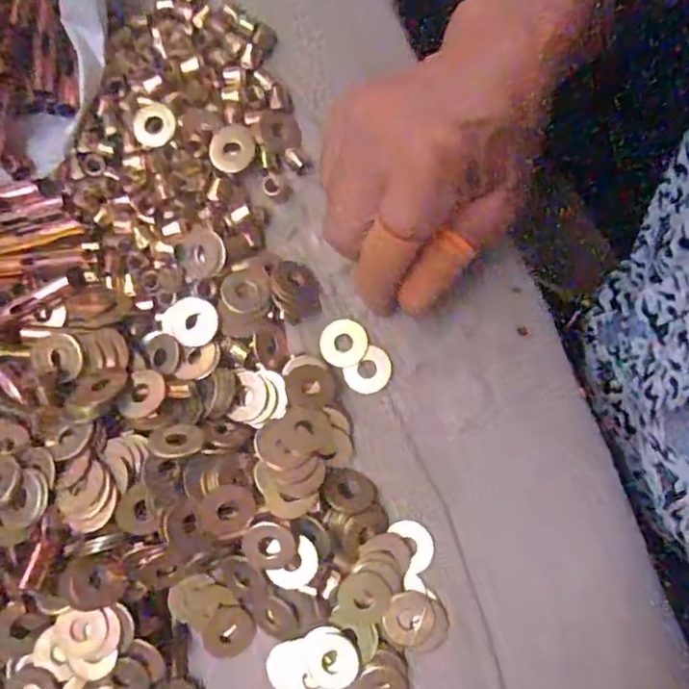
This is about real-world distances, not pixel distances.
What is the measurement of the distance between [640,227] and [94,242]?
285 millimetres

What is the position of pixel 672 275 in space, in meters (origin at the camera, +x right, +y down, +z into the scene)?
(0.153, -0.032, 0.286)

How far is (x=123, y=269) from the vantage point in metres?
0.279

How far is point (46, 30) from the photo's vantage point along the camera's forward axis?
0.283 m

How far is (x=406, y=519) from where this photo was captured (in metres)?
0.260

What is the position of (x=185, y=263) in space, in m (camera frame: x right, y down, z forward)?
(-0.072, -0.037, 0.276)

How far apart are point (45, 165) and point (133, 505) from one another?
6.43 inches

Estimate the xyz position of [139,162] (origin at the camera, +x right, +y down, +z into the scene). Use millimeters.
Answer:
(-97, -86, 289)

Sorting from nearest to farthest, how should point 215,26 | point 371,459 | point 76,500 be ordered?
point 76,500, point 371,459, point 215,26

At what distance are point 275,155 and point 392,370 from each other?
113 millimetres

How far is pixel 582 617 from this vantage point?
0.247 meters

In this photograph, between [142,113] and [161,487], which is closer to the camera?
[161,487]

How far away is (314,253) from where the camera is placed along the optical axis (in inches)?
11.12

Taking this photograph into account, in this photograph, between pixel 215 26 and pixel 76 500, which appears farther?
pixel 215 26

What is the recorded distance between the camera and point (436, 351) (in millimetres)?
271

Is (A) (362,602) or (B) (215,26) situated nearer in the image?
(A) (362,602)

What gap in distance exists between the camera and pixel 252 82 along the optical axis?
0.288 meters

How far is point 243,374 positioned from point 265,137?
0.111 metres

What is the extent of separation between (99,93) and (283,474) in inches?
7.84

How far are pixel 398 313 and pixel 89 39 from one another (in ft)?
0.623

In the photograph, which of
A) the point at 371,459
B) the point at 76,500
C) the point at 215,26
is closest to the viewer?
the point at 76,500

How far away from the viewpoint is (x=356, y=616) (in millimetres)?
251

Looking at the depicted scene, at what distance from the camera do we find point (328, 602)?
0.252 meters
